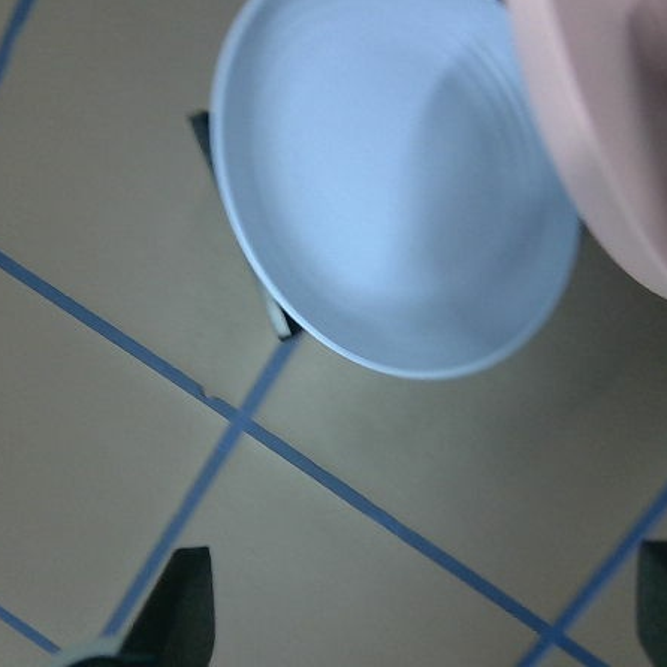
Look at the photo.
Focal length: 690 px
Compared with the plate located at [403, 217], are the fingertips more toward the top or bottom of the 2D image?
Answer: bottom
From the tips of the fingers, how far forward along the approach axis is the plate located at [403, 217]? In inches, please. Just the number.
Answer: 9.2
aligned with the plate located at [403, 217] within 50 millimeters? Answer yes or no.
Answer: no
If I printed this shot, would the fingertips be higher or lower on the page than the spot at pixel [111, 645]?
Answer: higher
